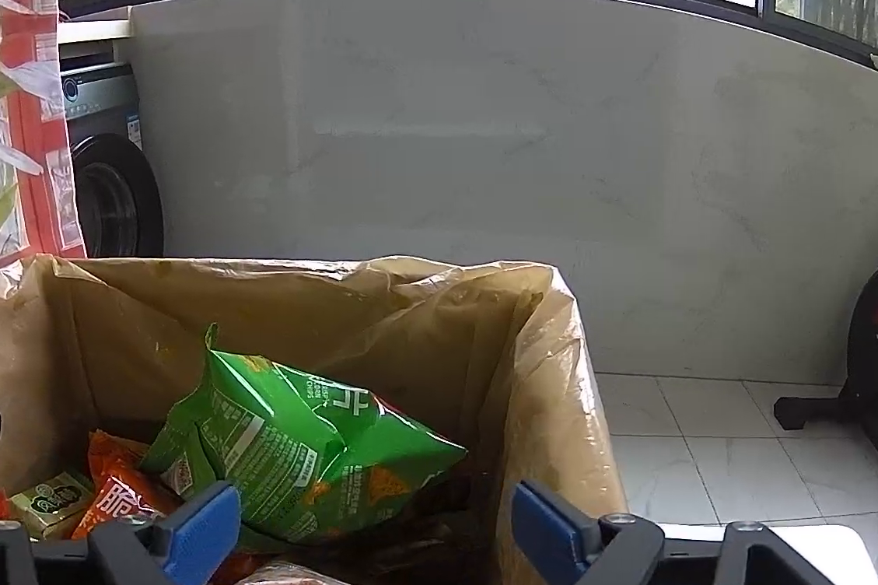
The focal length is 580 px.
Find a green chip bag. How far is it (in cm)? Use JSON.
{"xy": [299, 442], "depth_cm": 21.8}
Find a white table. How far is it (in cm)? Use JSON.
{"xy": [843, 566], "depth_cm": 34.0}
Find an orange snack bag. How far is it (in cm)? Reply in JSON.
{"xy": [117, 496], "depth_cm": 25.1}
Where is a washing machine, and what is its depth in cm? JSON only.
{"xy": [105, 169], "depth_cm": 116.3}
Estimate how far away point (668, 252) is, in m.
1.351
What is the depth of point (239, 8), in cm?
119.5
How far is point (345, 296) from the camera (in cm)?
28.7
